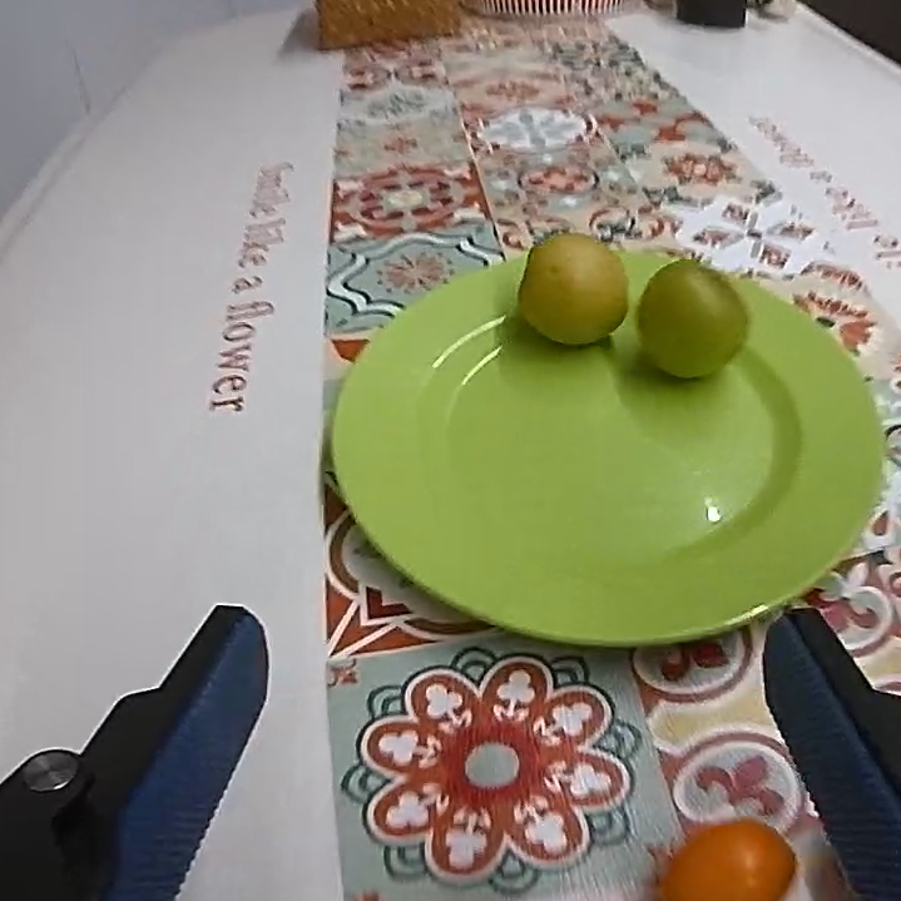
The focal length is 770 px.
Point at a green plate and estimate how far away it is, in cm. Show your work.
Location: (600, 491)
Endpoints: (332, 428), (880, 487)
Apparent size = √((880 − 332)² + (487 − 428)²) = 551 px
Physical size ≈ 21.2 cm
Distance = focal length × physical size ÷ apparent size = 770 × 21.2 ÷ 551 = 29.6 cm
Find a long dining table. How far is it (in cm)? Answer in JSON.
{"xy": [49, 366], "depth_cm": 37.5}
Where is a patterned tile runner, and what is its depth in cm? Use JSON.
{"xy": [525, 153], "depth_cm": 52.7}
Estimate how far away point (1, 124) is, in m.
1.21
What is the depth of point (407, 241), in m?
0.44
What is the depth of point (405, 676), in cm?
24.1
